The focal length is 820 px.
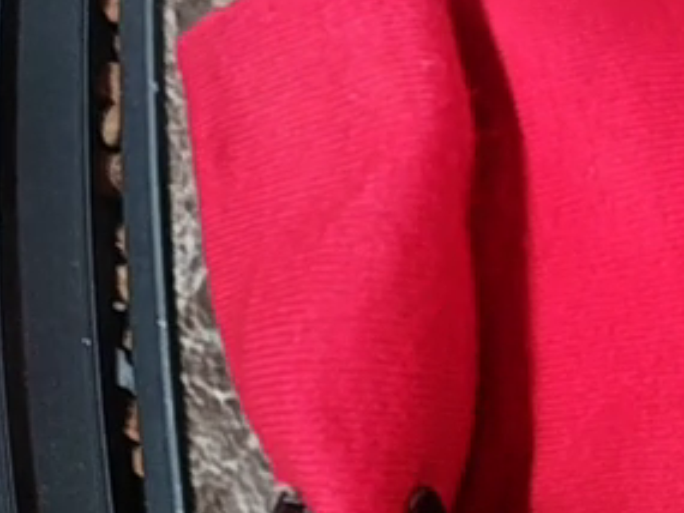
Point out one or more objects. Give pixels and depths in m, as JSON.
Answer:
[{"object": "sock", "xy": [327, 243], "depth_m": 0.080}, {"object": "rail", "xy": [63, 267], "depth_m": 0.140}]

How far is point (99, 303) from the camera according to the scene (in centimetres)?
13.6

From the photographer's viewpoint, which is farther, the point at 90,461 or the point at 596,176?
the point at 90,461

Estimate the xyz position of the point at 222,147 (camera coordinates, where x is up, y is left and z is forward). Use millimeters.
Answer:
(12, 14, 92)

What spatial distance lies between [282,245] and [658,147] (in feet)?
0.131

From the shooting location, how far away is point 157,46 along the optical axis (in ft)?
0.426

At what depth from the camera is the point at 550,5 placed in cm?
8.5

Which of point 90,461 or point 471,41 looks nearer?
point 471,41

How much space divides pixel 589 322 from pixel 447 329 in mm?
15

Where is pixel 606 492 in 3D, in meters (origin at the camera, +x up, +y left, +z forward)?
(-0.025, -0.027, 0.080)

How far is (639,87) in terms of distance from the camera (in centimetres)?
8.0

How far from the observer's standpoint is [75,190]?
0.456 feet

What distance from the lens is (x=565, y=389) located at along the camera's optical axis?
3.31 inches

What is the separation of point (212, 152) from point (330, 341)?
2.9 centimetres

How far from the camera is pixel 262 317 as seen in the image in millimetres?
81

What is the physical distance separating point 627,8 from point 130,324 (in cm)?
8.9

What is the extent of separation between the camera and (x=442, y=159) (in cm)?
8.1
